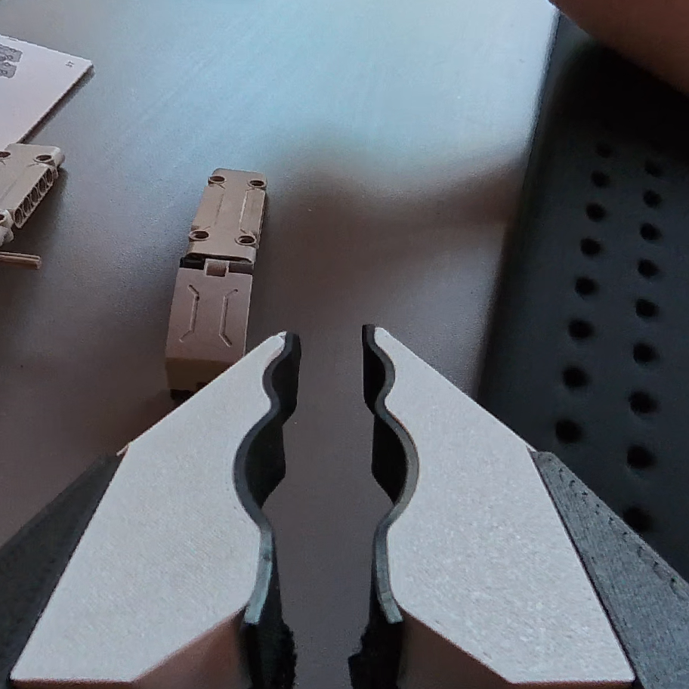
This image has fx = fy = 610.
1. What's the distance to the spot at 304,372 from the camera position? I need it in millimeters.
around 217mm
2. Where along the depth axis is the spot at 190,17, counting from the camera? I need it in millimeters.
around 340mm
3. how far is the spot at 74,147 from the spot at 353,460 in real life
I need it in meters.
around 0.185m
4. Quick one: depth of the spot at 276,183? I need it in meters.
around 0.273m
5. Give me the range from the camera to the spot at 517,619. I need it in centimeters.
around 6.8cm
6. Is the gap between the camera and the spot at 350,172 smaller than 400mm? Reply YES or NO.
YES
